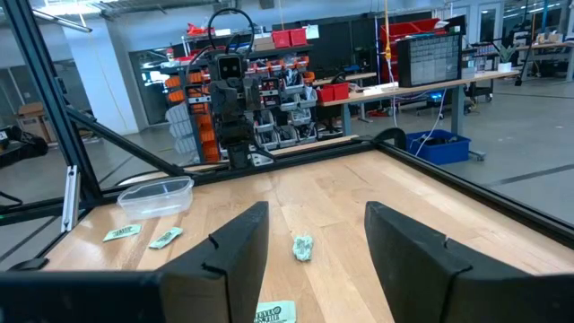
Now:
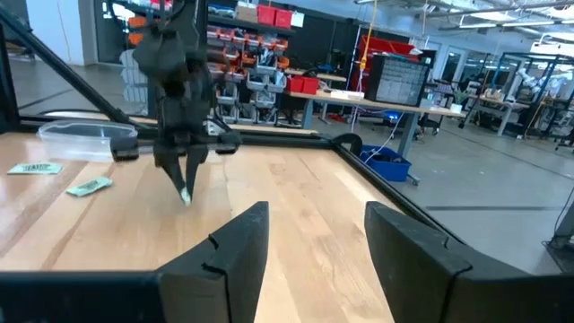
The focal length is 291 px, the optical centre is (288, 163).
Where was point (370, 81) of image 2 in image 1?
[401, 68]
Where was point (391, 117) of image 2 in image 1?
[434, 97]
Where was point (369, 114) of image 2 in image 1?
[409, 101]
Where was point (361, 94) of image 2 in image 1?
[395, 84]
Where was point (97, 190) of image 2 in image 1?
[172, 240]
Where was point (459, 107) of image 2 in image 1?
[508, 64]
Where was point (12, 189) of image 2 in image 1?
[109, 254]
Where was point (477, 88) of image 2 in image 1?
[526, 37]
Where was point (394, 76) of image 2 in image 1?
[424, 56]
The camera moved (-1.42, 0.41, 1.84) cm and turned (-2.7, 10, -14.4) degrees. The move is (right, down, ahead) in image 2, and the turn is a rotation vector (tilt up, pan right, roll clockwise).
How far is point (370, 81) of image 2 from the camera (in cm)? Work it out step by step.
Match in image 1: (401, 68)
Lens distortion: small
With the camera's turn undone = (401, 68) rotated by (2.7, -10, 14.4) degrees = (368, 82)
Disparity in x = 368 - 370 = -2 px, too small to triangulate
Depth ≈ 244.6 cm
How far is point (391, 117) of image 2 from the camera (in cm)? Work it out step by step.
Match in image 1: (434, 97)
Lens distortion: small
With the camera's turn undone = (434, 97) rotated by (2.7, -10, 14.4) degrees = (389, 118)
Disparity in x = 389 - 391 = -2 px, too small to triangulate
Depth ≈ 415.8 cm
